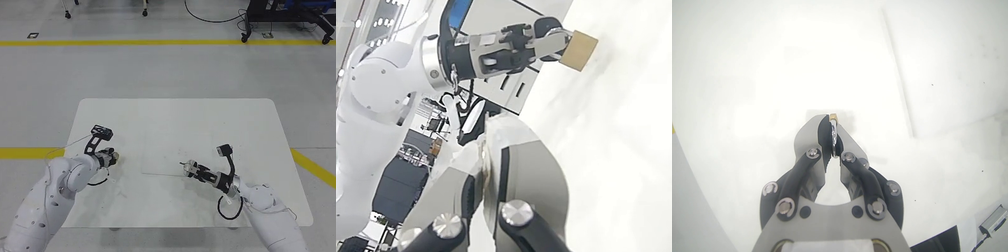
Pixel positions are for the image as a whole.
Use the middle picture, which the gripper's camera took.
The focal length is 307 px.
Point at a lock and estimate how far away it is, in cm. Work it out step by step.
Position in the image: (583, 51)
Edges: (571, 68), (586, 35)
Apparent size = √((586 − 571)² + (68 − 35)²) = 36 px
Actual size ≈ 4.4 cm
Distance = focal length × actual size ÷ apparent size = 307 × 4.4 ÷ 36 = 37.5 cm
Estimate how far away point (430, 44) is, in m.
0.39
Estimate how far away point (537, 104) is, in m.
0.55
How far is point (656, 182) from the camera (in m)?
0.22
